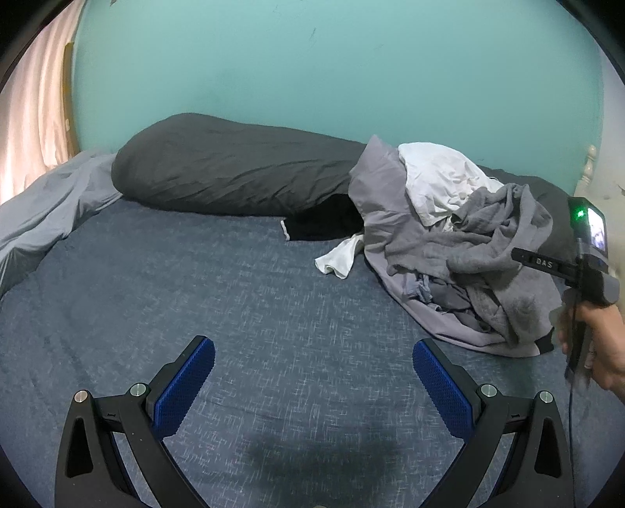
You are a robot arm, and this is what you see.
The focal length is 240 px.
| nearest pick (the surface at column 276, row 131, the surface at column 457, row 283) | the surface at column 457, row 283 |
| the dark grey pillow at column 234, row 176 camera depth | 511 mm |
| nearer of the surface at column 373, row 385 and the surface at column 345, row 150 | the surface at column 373, row 385 |
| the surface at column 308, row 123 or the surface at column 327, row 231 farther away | the surface at column 308, row 123 |
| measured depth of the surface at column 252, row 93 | 645 mm |
